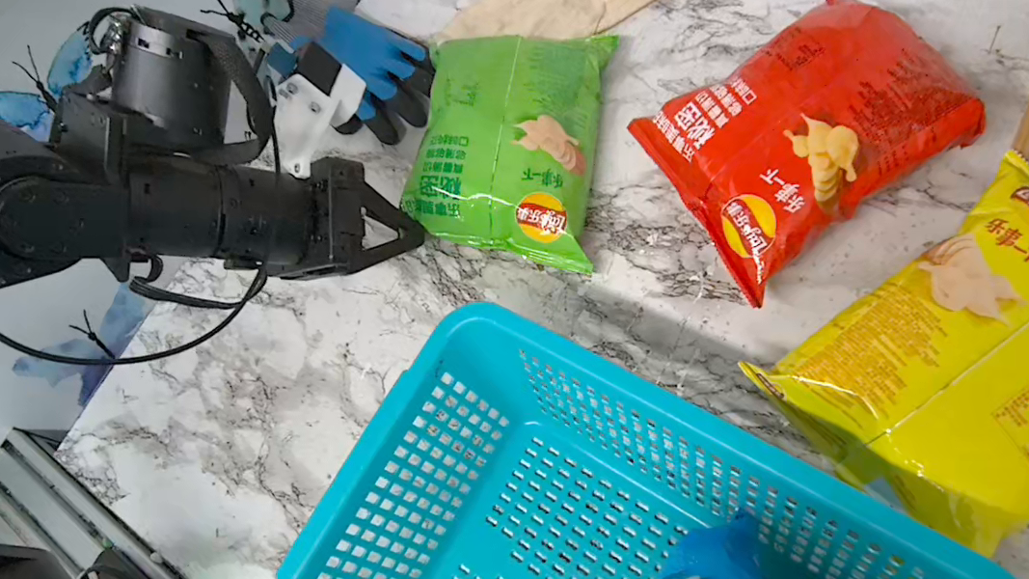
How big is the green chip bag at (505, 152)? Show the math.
Actual size ≈ 16.9 cm
Edge pixels: (495, 249), (518, 37)
Size in the image = sqrt((518 - 495)^2 + (249 - 37)^2) = 213 px
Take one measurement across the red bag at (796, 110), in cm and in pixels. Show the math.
Actual size ≈ 12.0 cm
Edge pixels: (755, 55), (863, 199)
Size in the image = sqrt((863 - 755)^2 + (199 - 55)^2) = 180 px
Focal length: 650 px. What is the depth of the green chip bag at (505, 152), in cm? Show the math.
Depth = focal length * actual size / size in the image = 650 * 16.9 / 213 = 51.6 cm
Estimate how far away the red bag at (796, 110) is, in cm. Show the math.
Depth = focal length * actual size / size in the image = 650 * 12.0 / 180 = 43.3 cm
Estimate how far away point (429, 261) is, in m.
0.578
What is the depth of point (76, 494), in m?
0.599
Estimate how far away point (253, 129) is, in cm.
37.8
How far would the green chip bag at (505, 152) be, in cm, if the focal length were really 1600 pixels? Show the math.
Depth = focal length * actual size / size in the image = 1600 * 16.9 / 213 = 126.9 cm
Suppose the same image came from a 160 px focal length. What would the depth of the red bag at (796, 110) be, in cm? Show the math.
Depth = focal length * actual size / size in the image = 160 * 12.0 / 180 = 10.7 cm
